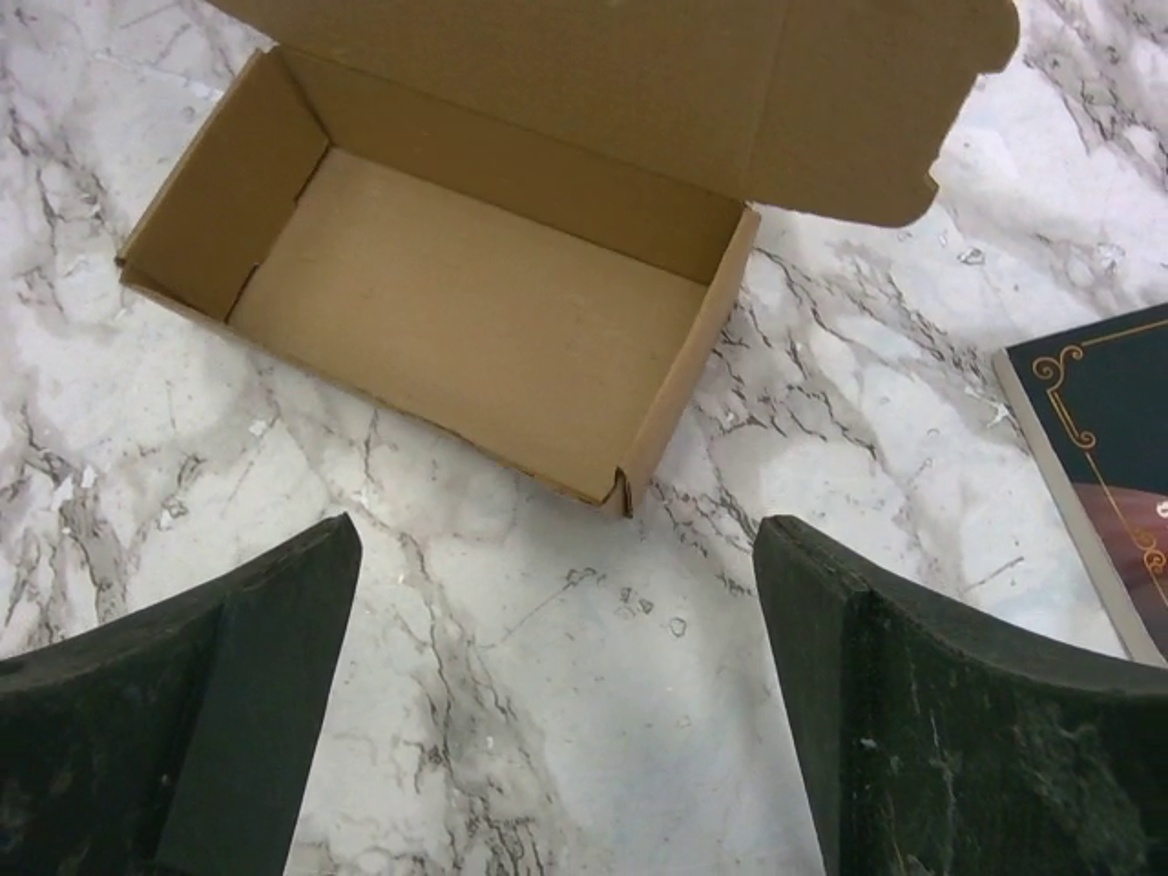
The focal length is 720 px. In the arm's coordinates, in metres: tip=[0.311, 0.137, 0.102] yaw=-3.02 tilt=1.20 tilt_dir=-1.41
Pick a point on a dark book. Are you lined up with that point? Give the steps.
Dark book: at (1084, 387)
Going straight down, the gripper lands at: (591, 582)
Error right in the picture ≈ 0.160 m
Error up in the picture ≈ 0.055 m
Picture right, in the arm's axes = (cos(yaw), sin(yaw)) = (cos(-3.02), sin(-3.02)) = (-0.993, -0.121)
Picture up, in the arm's axes = (-sin(yaw), cos(yaw)) = (0.121, -0.993)
Move = error right × picture right + error up × picture up = 0.160 × (-0.993, -0.121) + 0.055 × (0.121, -0.993) = (-0.152, -0.074) m
New position = tip + move = (0.311, 0.137) + (-0.152, -0.074) = (0.159, 0.063) m
Length of the move = √((-0.152)² + (-0.074)²) = 0.169 m
Lined up (within 0.02 m)? 0.169 ≥ 0.02, so no
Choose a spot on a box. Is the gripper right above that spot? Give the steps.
Box: at (471, 210)
Going straight down, the gripper lands at: (591, 582)
Error right in the picture ≈ -0.044 m
Error up in the picture ≈ 0.143 m
Picture right, in the arm's axes = (cos(yaw), sin(yaw)) = (cos(-3.02), sin(-3.02)) = (-0.993, -0.121)
Picture up, in the arm's axes = (-sin(yaw), cos(yaw)) = (0.121, -0.993)
Move = error right × picture right + error up × picture up = -0.044 × (-0.993, -0.121) + 0.143 × (0.121, -0.993) = (0.061, -0.137) m
New position = tip + move = (0.311, 0.137) + (0.061, -0.137) = (0.372, 0.000) m
Length of the move = √(0.061² + (-0.137)²) = 0.150 m
Lined up (within 0.02 m)? 0.150 ≥ 0.02, so no
